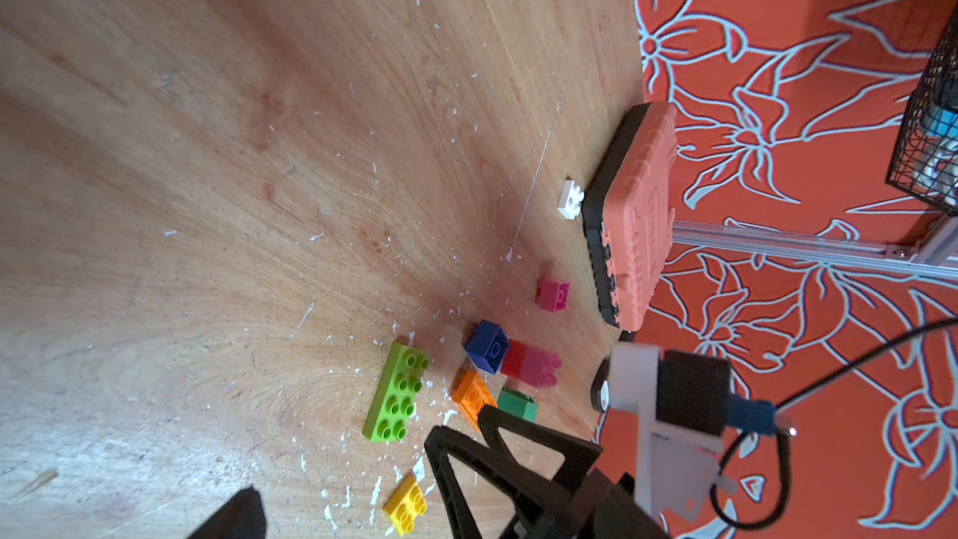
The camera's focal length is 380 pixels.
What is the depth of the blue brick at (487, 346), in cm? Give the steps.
True span ≈ 3.8 cm
Edges: (476, 366), (499, 326)
Span in the image = √((499 − 476)² + (366 − 326)²) = 46 px
Distance = focal length × true span / span in the image = 380 × 3.8 / 46 = 31.4 cm
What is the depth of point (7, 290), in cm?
12.2
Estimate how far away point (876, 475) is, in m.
0.599
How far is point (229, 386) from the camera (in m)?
0.183
